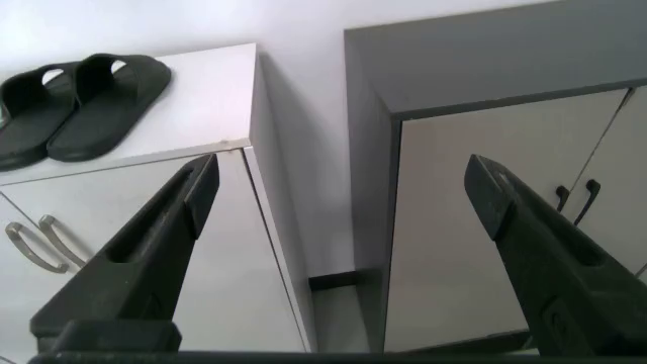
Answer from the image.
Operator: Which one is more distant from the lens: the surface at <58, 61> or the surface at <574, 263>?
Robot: The surface at <58, 61>.
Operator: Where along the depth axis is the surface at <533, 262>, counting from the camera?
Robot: 8.6 cm.
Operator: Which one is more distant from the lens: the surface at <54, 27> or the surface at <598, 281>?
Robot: The surface at <54, 27>.
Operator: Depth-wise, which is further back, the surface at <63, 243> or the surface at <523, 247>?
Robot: The surface at <63, 243>.
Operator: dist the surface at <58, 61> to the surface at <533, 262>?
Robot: 80.0 cm.
